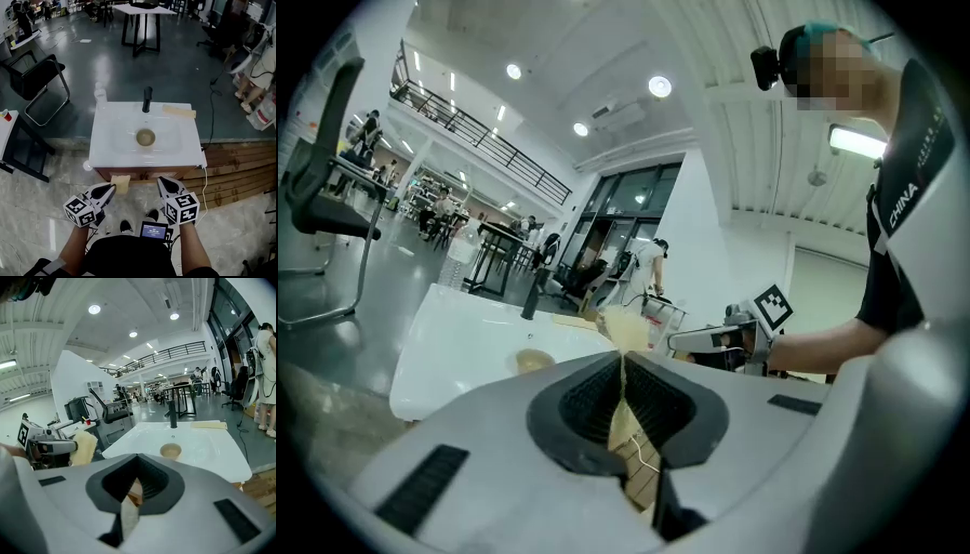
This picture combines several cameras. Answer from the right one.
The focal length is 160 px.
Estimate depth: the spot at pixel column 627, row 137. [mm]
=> 4495mm.
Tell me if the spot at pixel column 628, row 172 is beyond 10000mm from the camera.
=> No.
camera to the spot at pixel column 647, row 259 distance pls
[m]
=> 1.926m.
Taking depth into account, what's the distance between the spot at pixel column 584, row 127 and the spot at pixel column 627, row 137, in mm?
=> 1459mm.
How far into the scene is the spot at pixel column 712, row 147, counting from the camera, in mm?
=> 1319mm.
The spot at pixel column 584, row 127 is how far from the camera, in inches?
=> 165.5in.
